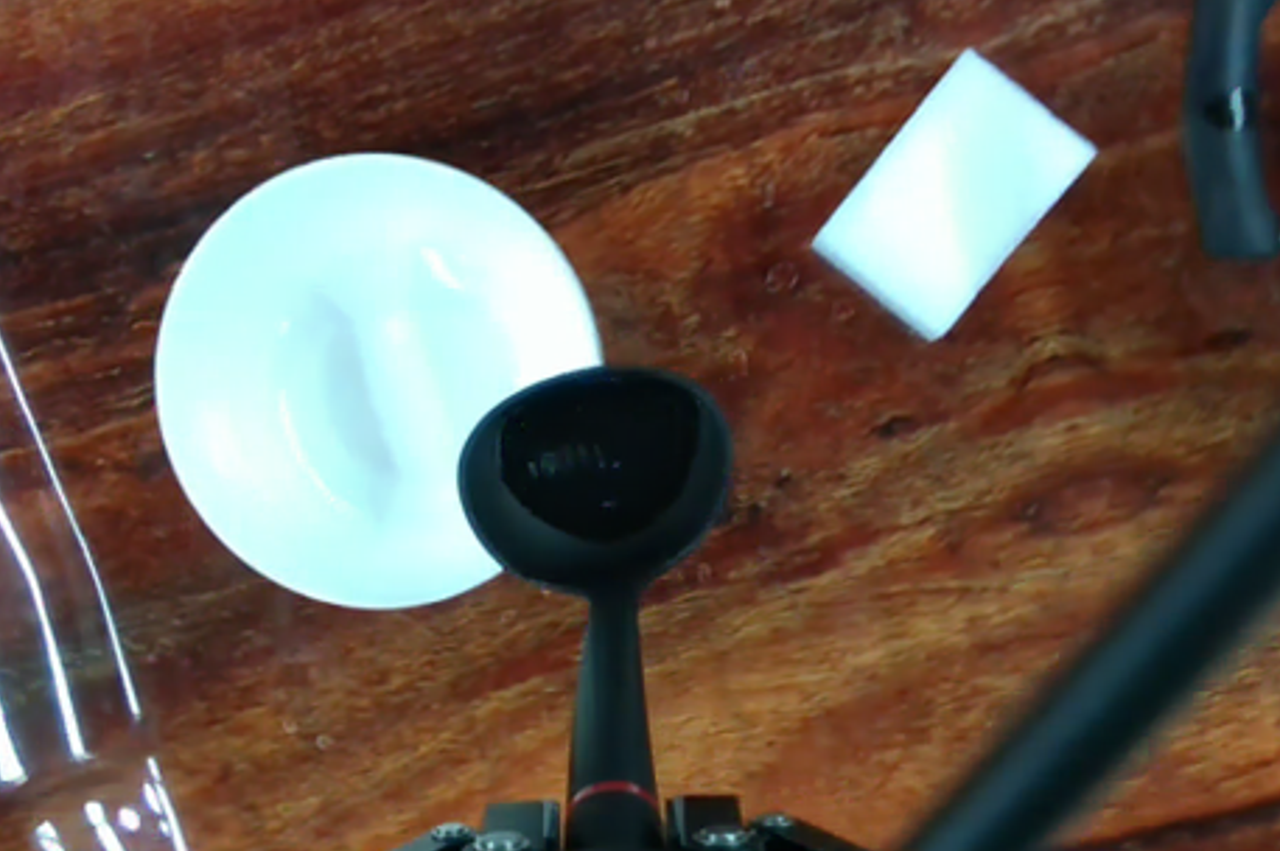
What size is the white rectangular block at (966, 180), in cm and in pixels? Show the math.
True size ≈ 10.3 cm
Edge pixels: (874, 295), (1032, 99)
Apparent size = √((1032 − 874)² + (295 − 99)²) = 252 px
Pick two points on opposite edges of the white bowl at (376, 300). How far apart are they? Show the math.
True size ≈ 18.2 cm
Edge pixels: (264, 572), (461, 173)
Apparent size = √((461 − 264)² + (572 − 173)²) = 445 px
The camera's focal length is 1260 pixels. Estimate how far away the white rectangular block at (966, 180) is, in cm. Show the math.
Distance = focal length × true size / apparent size = 1260 × 10.3 / 252 = 51.5 cm
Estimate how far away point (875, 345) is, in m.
0.576
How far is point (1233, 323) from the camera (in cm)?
56.2
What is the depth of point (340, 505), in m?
0.576
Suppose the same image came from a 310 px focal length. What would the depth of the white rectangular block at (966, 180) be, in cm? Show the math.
Distance = focal length × true size / apparent size = 310 × 10.3 / 252 = 12.7 cm
